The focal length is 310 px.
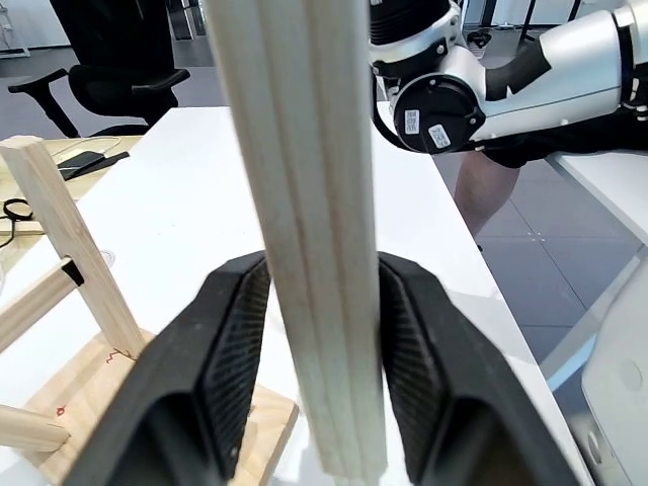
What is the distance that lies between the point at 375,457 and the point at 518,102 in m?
0.282

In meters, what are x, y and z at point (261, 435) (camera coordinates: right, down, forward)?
(-0.051, 0.155, 0.257)

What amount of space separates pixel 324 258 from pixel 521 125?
283mm

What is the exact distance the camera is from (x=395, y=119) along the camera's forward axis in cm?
27.1

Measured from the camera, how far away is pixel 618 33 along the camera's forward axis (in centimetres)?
21.6

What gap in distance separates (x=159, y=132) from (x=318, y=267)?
0.938 m

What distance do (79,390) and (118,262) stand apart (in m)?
0.223

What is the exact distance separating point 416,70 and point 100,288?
0.313 metres

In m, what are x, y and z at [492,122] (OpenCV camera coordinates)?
(0.148, -0.112, 0.267)

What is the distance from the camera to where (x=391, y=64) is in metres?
0.249

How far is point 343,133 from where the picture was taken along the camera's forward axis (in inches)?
2.36

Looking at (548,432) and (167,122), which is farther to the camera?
(167,122)

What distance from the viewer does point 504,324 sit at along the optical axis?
13.93 inches

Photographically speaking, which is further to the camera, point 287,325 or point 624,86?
point 624,86

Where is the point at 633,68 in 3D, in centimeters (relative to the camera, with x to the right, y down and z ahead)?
(23.0, -13.5, 22.1)

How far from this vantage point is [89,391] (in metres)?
0.288

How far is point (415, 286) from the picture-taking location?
7.3 cm

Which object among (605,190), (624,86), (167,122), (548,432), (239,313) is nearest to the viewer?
(548,432)

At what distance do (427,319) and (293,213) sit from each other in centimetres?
3.7

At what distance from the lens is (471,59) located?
25.1cm

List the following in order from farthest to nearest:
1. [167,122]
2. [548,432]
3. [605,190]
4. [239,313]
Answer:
[167,122] → [605,190] → [239,313] → [548,432]

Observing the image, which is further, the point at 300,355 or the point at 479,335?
the point at 300,355

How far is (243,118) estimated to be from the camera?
61 mm
